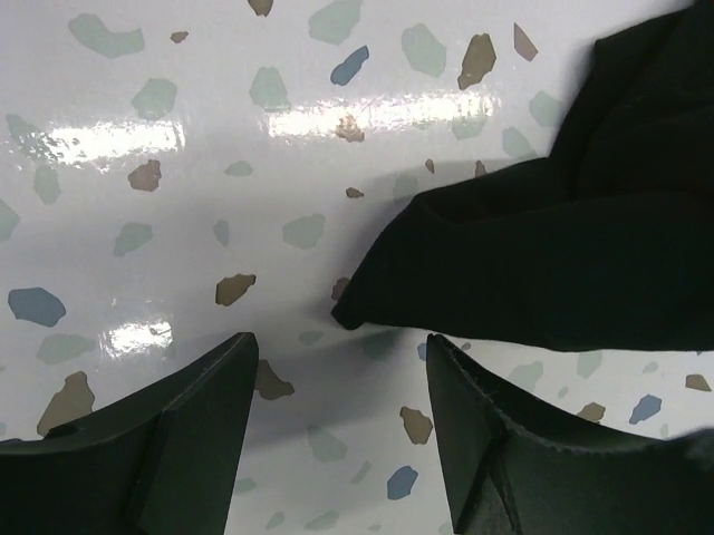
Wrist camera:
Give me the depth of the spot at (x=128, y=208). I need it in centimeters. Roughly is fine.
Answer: Roughly 14 centimeters
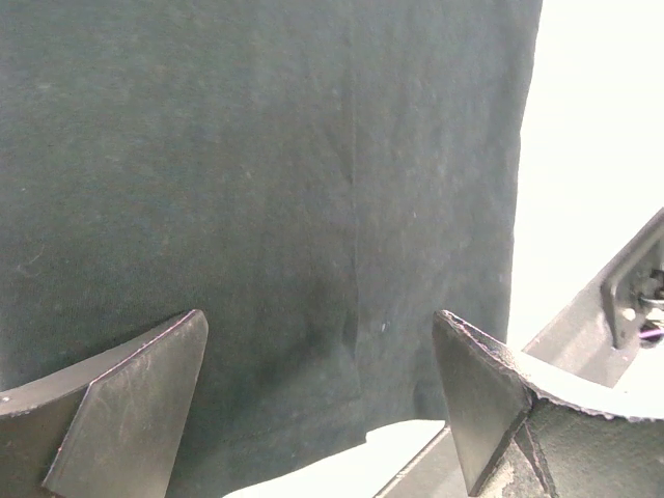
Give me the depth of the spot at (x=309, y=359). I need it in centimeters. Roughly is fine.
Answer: Roughly 18 centimeters
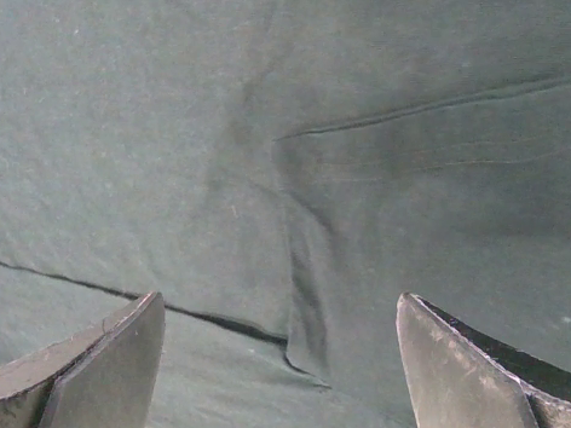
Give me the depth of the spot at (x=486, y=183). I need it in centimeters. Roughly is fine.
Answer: Roughly 17 centimeters
